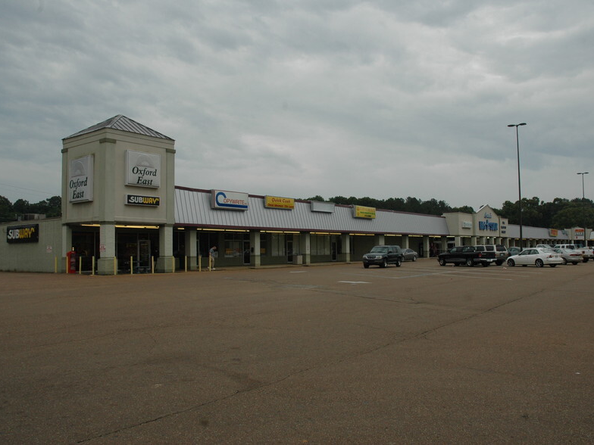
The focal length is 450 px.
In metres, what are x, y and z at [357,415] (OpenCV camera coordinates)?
(0.64, 2.05, 4.82)

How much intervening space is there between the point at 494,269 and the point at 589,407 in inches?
1134

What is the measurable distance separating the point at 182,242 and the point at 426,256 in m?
36.8

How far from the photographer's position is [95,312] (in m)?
12.0

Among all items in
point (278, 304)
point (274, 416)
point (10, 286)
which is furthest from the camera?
point (10, 286)

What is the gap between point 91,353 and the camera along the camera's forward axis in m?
7.62

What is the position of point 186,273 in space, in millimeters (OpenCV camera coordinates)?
(-7083, 3293, 29412)

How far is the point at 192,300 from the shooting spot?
1452 centimetres

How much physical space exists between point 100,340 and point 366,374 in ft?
16.9

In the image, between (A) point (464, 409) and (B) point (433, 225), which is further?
(B) point (433, 225)

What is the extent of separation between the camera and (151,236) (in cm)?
3544

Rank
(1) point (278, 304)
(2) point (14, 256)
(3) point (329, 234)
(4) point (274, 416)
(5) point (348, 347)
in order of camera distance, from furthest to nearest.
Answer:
1. (3) point (329, 234)
2. (2) point (14, 256)
3. (1) point (278, 304)
4. (5) point (348, 347)
5. (4) point (274, 416)

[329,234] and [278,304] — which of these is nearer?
[278,304]

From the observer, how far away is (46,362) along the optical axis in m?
7.01

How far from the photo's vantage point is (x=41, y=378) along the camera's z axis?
6.18 metres

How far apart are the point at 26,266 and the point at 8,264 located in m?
3.31

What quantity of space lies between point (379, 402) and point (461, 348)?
3328 mm

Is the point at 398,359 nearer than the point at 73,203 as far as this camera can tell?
Yes

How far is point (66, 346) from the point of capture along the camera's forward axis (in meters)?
8.08

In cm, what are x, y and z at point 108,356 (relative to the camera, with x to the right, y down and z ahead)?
(-304, 216, 742)

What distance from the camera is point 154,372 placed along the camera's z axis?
6444 millimetres

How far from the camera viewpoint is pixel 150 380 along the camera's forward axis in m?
6.09

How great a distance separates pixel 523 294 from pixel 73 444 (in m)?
15.7
